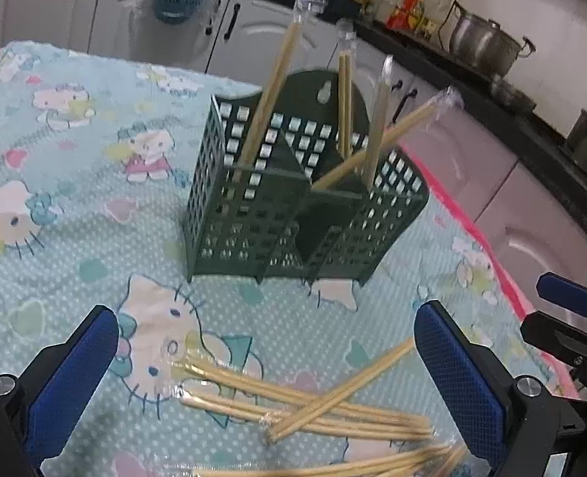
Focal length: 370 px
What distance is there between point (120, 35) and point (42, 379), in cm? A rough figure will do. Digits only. 118
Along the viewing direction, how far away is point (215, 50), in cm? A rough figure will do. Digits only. 105
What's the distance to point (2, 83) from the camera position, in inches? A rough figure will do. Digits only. 14
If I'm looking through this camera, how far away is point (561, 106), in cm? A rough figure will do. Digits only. 92
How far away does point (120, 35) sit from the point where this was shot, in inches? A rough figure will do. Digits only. 36
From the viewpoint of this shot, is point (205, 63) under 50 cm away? no
